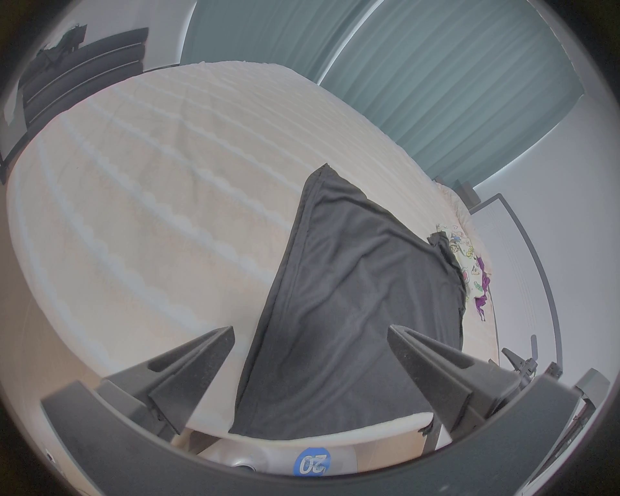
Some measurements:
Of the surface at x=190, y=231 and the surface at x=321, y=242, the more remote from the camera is the surface at x=321, y=242.
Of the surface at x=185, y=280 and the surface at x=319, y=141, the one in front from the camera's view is the surface at x=185, y=280.
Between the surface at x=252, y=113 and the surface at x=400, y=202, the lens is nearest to the surface at x=252, y=113.
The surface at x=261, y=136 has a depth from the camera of 29.2 cm.
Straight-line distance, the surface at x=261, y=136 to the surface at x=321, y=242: 25.0 cm.
